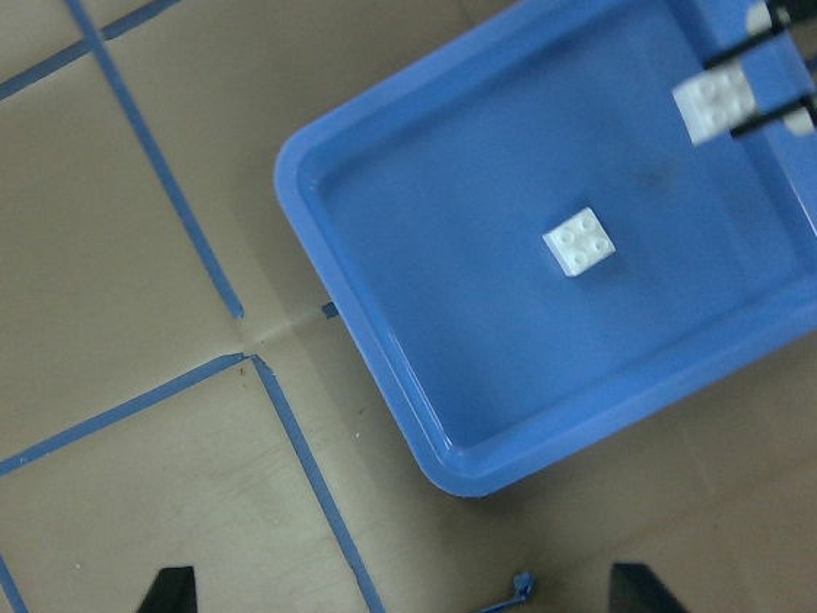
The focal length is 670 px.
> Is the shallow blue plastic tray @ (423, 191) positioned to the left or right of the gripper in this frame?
That's right.
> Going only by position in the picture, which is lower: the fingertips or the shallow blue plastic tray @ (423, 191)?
The fingertips are lower in the picture.
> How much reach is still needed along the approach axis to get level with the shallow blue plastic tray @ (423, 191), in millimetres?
Around 322 mm to go.
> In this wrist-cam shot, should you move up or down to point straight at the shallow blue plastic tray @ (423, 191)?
Looks like up.
